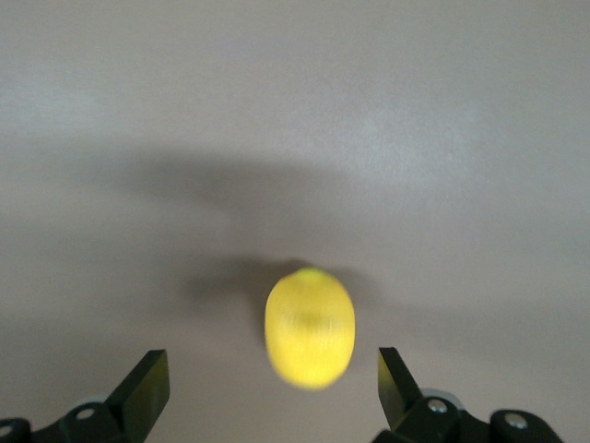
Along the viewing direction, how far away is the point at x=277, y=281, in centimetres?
The depth is 24.4 centimetres.

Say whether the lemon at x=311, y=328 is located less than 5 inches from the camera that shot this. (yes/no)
no

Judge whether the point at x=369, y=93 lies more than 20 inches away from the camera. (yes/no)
no

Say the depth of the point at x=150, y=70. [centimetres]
Maybe 22.3 centimetres.

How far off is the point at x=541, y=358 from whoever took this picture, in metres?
Estimated at 0.243 metres.

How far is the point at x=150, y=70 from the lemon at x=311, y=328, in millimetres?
I'd say 185 millimetres.

